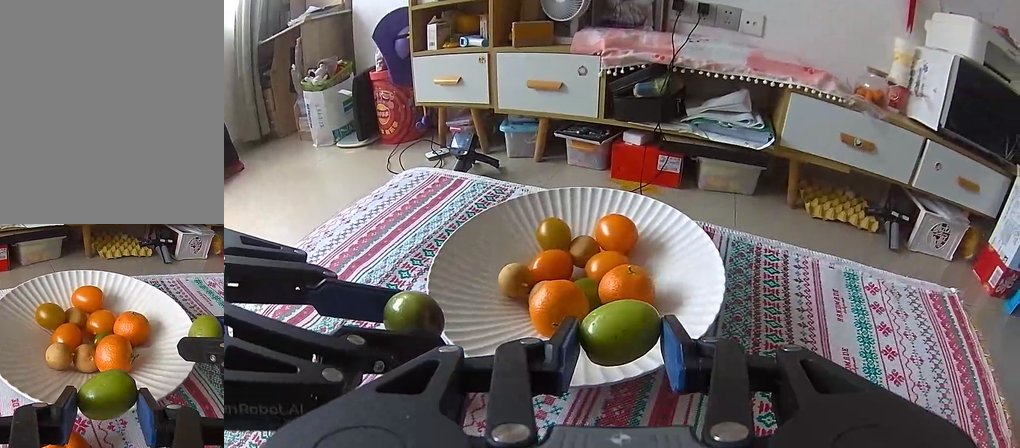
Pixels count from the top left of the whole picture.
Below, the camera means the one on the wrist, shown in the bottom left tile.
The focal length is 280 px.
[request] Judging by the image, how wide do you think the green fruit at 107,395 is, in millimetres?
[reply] I'd estimate 33 mm.
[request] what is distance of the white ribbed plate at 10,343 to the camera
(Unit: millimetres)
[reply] Somewhere near 254 mm.
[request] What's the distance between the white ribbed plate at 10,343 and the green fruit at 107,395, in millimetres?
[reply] 147 mm or so.
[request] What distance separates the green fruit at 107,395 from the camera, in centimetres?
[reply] The depth is 14.2 cm.
